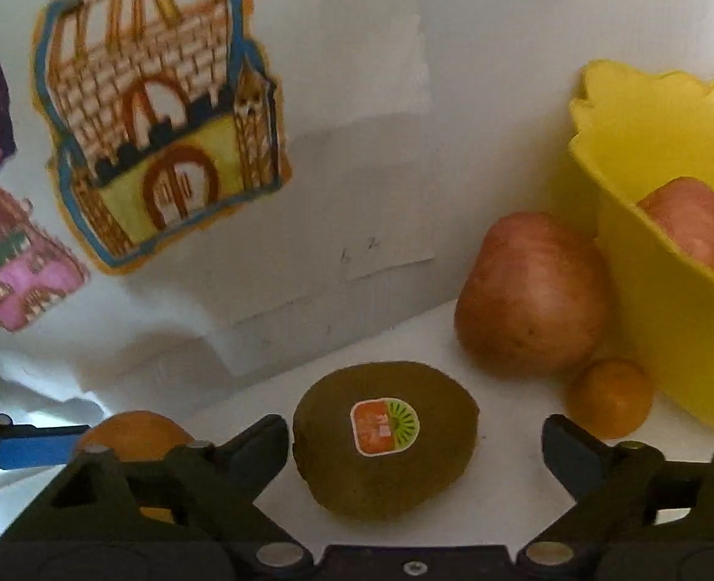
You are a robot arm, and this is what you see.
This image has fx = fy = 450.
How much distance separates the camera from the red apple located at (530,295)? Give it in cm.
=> 14.9
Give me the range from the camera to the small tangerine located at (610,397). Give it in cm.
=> 15.0
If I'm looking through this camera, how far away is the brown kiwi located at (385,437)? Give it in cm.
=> 13.5
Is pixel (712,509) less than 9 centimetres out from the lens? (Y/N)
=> Y
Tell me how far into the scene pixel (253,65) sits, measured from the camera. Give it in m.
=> 0.134
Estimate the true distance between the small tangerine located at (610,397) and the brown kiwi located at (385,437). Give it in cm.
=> 8.7
